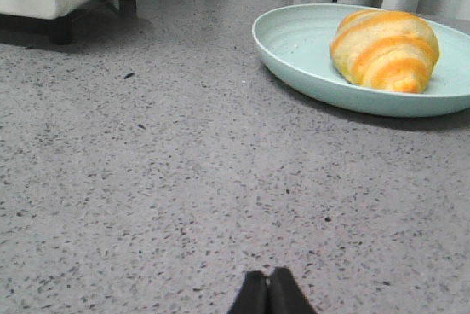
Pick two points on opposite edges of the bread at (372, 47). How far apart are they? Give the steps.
Actual size ≈ 8.2 cm
Edge pixels: (331, 41), (438, 58)
Size in pixels = √((438 − 331)² + (58 − 41)²) = 108 px
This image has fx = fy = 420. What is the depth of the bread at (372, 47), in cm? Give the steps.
Depth = focal length × actual size ÷ size in pixels = 420 × 8.2 ÷ 108 = 31.9 cm
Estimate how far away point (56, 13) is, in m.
0.306
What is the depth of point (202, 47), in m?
0.366
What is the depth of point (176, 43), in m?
0.368
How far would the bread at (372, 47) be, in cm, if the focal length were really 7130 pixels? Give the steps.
Depth = focal length × actual size ÷ size in pixels = 7130 × 8.2 ÷ 108 = 541.4 cm
